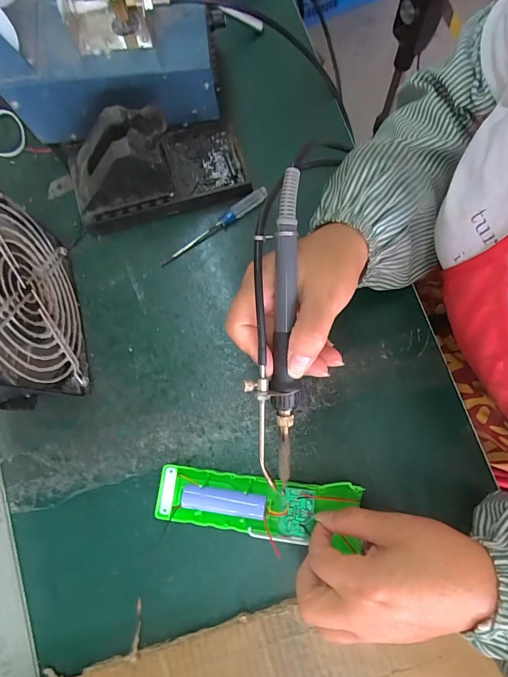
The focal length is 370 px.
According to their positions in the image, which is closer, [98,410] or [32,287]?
[32,287]

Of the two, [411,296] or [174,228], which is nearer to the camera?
[411,296]

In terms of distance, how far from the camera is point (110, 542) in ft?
0.979

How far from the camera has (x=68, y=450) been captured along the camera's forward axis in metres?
0.323

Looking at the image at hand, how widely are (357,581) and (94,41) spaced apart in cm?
45.1

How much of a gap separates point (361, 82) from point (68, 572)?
1270 millimetres

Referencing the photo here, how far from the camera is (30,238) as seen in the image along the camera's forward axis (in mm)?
301

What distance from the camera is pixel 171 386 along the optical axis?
0.330 meters

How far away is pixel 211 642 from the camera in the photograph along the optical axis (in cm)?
27.1

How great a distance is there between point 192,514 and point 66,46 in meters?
0.394

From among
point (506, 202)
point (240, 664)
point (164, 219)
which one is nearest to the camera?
point (506, 202)

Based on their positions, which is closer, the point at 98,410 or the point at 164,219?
the point at 98,410

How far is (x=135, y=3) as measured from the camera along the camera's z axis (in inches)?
12.63

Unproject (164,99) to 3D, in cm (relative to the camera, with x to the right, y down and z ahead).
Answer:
(-7.9, -21.3, 35.0)

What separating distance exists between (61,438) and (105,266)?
16.0 cm

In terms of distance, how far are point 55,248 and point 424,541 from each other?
36.9cm

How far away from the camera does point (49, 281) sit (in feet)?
1.011

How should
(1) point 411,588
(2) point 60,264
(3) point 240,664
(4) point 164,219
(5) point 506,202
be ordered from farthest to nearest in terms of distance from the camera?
(4) point 164,219
(2) point 60,264
(3) point 240,664
(5) point 506,202
(1) point 411,588

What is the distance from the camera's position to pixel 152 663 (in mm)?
270

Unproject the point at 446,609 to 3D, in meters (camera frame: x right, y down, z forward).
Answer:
(0.110, 0.154, 0.195)

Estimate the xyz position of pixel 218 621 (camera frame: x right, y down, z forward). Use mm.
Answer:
(-27, 226, 283)

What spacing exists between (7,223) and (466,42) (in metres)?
0.361

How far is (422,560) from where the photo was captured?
0.201 metres
